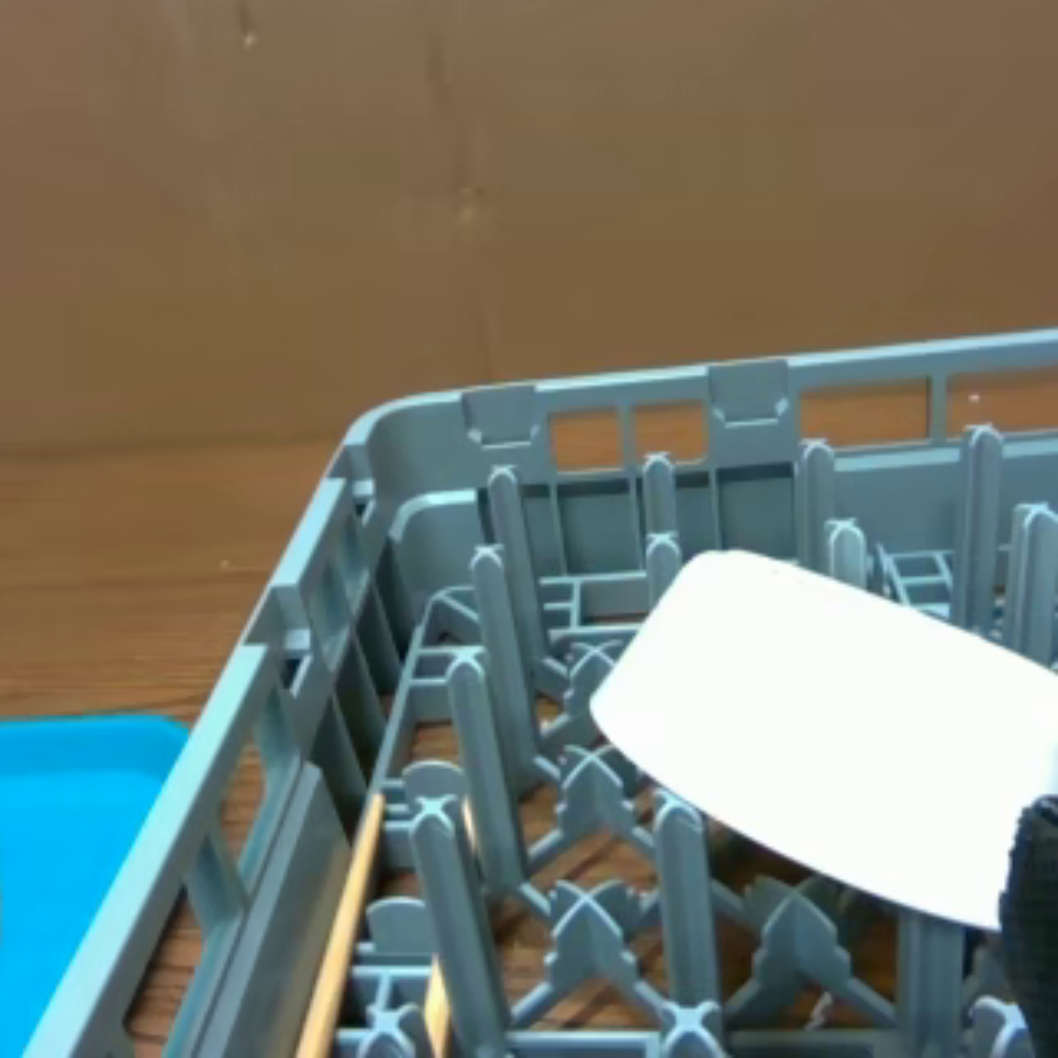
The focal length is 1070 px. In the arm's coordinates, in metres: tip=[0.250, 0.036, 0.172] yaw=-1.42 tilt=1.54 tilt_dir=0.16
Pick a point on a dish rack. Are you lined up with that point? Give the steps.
Dish rack: at (611, 931)
Where the gripper would land if it went straight down: below the image
Offset right in the image ≈ 0.006 m
Offset up in the image ≈ 0.119 m
Image right, in the arm's axes = (cos(yaw), sin(yaw)) = (cos(-1.42), sin(-1.42)) = (0.150, -0.989)
Image up, in the arm's axes = (-sin(yaw), cos(yaw)) = (0.989, 0.150)
Move = offset right · image right + offset up · image up = 0.006 · (0.150, -0.989) + 0.119 · (0.989, 0.150) = (0.119, 0.012) m
Goal = tip + move = (0.250, 0.036) + (0.119, 0.012) = (0.369, 0.048) m
Length of the move = √(0.119² + 0.012²) = 0.120 m
Lined up (within 0.02 m)? 0.120 ≥ 0.02, so no
